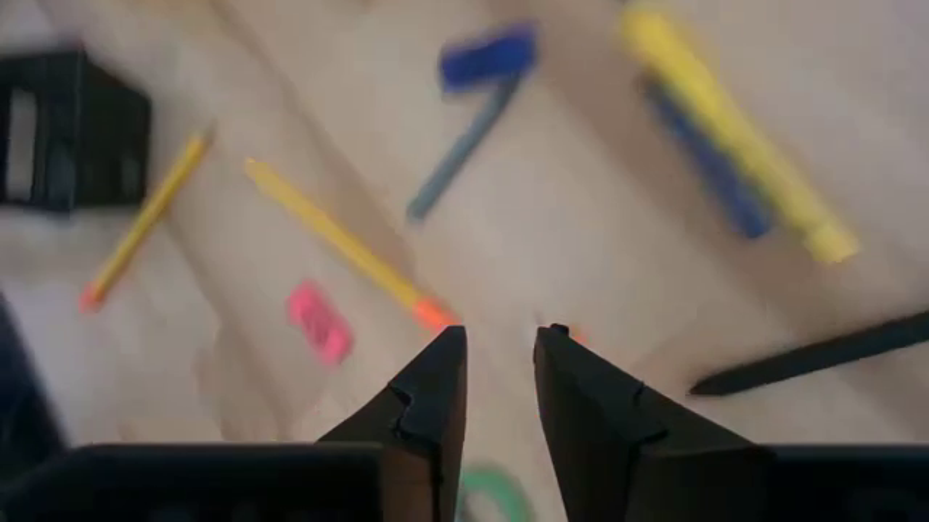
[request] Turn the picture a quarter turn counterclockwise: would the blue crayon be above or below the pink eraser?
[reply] above
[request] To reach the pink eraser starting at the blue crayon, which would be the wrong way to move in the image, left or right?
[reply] right
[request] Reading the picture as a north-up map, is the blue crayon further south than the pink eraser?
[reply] no
